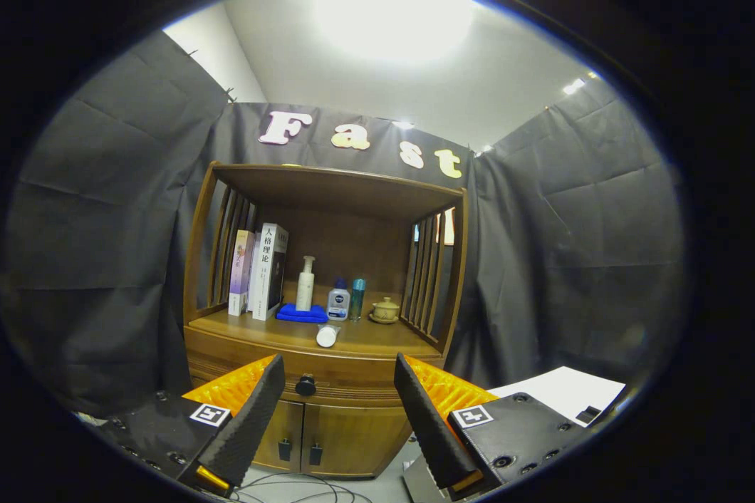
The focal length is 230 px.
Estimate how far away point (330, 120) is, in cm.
126.1
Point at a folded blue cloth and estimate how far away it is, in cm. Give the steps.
Location: (302, 313)
Edges: (278, 311), (327, 315)
Span in the image = √((327 - 278)² + (315 - 311)²) = 49 px
Physical span ≈ 13.0 cm
Distance = focal length · physical span / span in the image = 230 · 13.0 / 49 = 61.0 cm
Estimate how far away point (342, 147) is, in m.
1.24
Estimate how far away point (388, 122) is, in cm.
135.5
